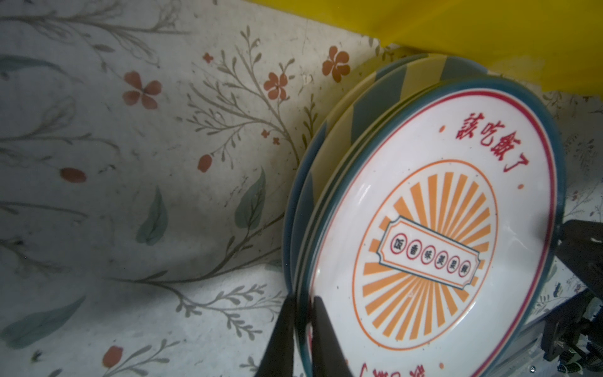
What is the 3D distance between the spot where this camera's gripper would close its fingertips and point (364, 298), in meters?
0.04

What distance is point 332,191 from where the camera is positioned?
83 millimetres

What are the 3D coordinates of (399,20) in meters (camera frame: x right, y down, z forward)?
(0.047, -0.075, 0.101)

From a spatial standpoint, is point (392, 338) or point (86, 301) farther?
point (392, 338)

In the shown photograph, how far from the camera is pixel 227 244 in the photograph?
0.373ft

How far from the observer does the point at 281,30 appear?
102mm

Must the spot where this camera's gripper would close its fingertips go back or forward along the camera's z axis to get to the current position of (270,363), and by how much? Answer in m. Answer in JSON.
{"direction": "back", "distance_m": 0.033}

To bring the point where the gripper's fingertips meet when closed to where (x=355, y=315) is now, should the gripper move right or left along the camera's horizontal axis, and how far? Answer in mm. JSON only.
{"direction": "right", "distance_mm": 31}

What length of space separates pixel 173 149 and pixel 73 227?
0.05 metres

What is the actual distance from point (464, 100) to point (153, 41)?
142 millimetres

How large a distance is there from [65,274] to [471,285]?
23.5 centimetres

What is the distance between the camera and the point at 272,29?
0.10m

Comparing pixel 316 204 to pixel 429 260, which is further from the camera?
pixel 429 260

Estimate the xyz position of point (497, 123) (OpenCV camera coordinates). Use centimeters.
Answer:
(10.9, -3.4, 11.8)

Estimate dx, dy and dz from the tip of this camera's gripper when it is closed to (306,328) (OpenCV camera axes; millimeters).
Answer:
(3, 3, -7)

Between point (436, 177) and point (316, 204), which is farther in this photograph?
point (436, 177)

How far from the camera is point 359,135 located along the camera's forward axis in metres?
0.10

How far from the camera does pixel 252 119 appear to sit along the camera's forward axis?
0.347 ft

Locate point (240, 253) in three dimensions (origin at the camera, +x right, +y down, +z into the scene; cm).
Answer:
(-3.4, 3.3, 11.7)

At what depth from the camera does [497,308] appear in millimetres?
159

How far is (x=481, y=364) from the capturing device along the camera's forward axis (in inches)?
6.33

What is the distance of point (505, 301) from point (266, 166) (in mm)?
200

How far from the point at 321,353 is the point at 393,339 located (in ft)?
0.32

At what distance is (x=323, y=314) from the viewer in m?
0.08

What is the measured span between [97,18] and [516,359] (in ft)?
1.59
